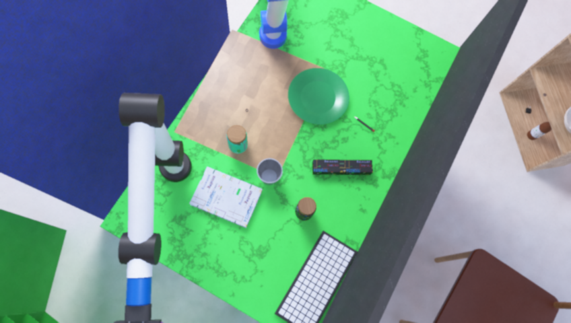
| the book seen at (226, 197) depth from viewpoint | 1.41 metres. |
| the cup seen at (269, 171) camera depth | 1.46 metres. |
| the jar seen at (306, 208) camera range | 1.33 metres. |
